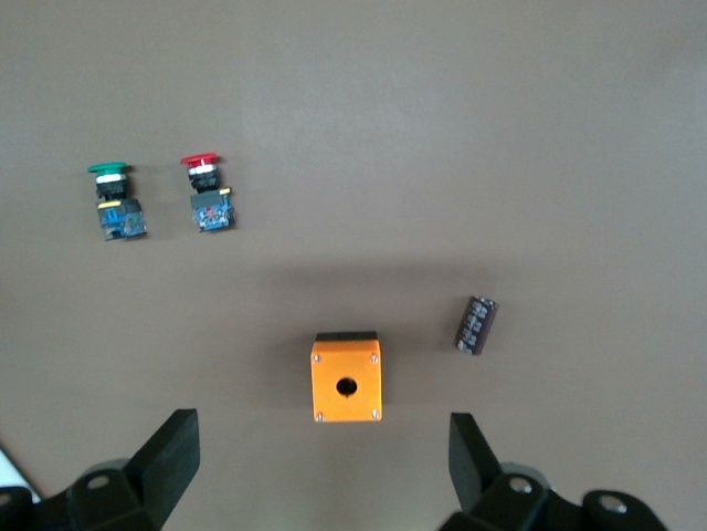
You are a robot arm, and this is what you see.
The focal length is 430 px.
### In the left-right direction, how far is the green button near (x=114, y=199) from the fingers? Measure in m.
It's 0.236 metres left.

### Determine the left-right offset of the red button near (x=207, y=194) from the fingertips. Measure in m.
Probably 0.141 metres left.

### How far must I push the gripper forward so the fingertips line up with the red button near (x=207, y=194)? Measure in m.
Roughly 0.293 metres ahead of the tips.

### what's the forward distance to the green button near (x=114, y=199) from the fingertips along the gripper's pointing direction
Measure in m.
Still 0.290 metres.

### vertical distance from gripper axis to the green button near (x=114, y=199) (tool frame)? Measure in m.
Around 0.097 metres up, I think.

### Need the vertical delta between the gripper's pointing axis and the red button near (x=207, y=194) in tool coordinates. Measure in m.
You need 0.102 metres up.

